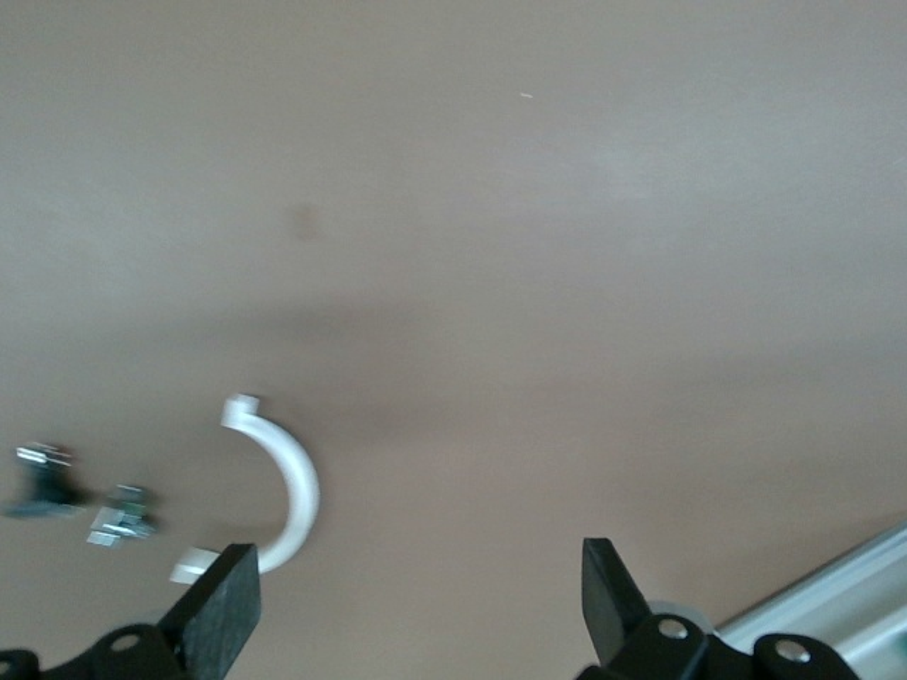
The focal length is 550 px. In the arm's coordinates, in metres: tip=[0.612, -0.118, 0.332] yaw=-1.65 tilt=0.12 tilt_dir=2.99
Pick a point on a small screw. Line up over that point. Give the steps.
Small screw: pixel (788, 650)
Going straight down, the gripper lands at: (449, 338)
Offset right in the image ≈ 0.068 m
Offset up in the image ≈ 0.022 m, after correcting for the viewing angle (in raw pixels, the point is below the landing spot)
Image right, in the arm's axes = (cos(yaw), sin(yaw)) = (cos(-1.65), sin(-1.65)) = (-0.079, -0.997)
Image up, in the arm's axes = (-sin(yaw), cos(yaw)) = (0.997, -0.079)
Move = offset right · image right + offset up · image up = 0.068 · (-0.079, -0.997) + 0.022 · (0.997, -0.079) = (0.017, -0.070) m
New position = tip + move = (0.612, -0.118) + (0.017, -0.070) = (0.629, -0.188) m
Distance to move = √(0.017² + (-0.070)²) = 0.072 m
Lined up to begin with (within 0.02 m)? 0.072 ≥ 0.02, so no
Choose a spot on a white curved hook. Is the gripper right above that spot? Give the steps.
White curved hook: pixel (241, 410)
Going straight down, the gripper lands at: (449, 338)
Offset right in the image ≈ -0.191 m
Offset up in the image ≈ -0.062 m
Image right, in the arm's axes = (cos(yaw), sin(yaw)) = (cos(-1.65), sin(-1.65)) = (-0.079, -0.997)
Image up, in the arm's axes = (-sin(yaw), cos(yaw)) = (0.997, -0.079)
Move = offset right · image right + offset up · image up = -0.191 · (-0.079, -0.997) + (-0.062) · (0.997, -0.079) = (-0.047, 0.195) m
New position = tip + move = (0.612, -0.118) + (-0.047, 0.195) = (0.565, 0.077) m
Distance to move = √((-0.047)² + 0.195²) = 0.201 m
Lined up (within 0.02 m)? 0.201 ≥ 0.02, so no
